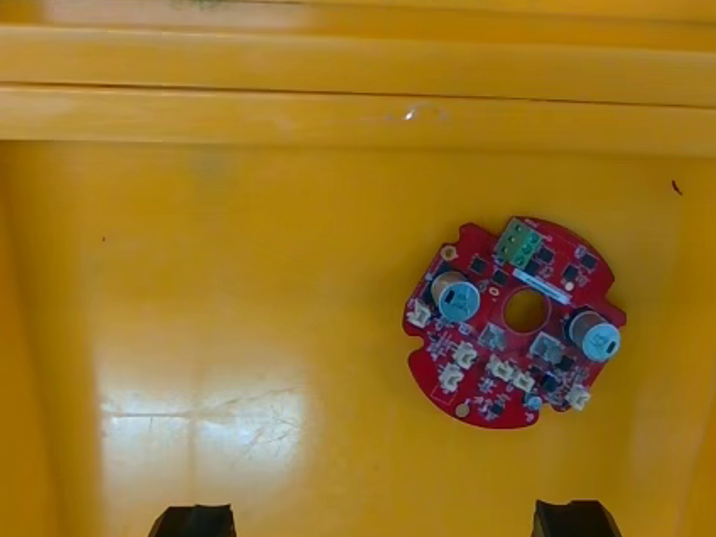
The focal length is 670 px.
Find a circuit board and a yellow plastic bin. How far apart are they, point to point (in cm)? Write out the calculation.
Circuit board: at (468, 357), depth ≈ 27.1 cm
Yellow plastic bin: at (198, 240), depth ≈ 26.1 cm
Difference across the image ≈ 11.8 cm
Depth difference = 27.1 − 26.1 = 1.0 cm
Straight-line distance = √(difference across the image² + depth difference²) = √(11.8² + 1.0²) = 11.8 cm
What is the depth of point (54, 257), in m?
0.259
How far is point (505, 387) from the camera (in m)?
0.279
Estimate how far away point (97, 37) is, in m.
0.172
